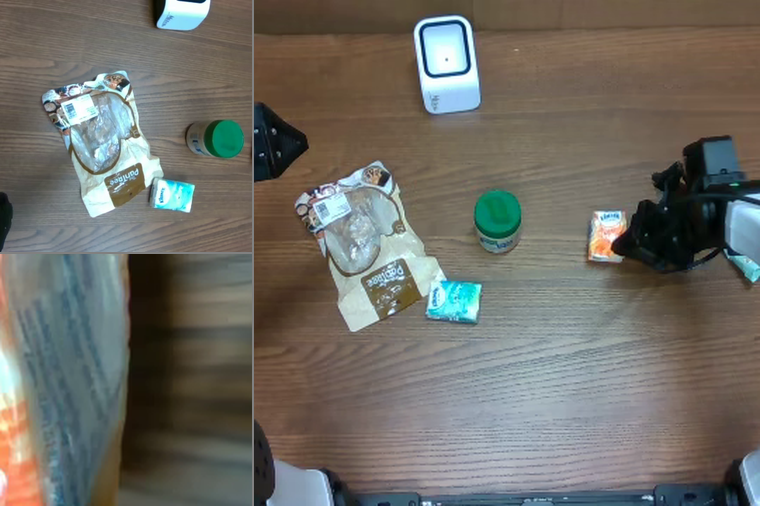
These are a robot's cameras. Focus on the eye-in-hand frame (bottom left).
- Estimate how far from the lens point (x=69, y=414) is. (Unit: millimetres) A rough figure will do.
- about 82mm
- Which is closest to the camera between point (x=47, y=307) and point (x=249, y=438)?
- point (x=47, y=307)
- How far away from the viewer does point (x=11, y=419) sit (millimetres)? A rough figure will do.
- about 77mm
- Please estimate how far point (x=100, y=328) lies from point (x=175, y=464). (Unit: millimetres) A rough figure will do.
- about 39mm
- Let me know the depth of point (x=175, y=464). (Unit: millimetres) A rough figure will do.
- about 113mm
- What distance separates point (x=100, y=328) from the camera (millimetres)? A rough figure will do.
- about 85mm
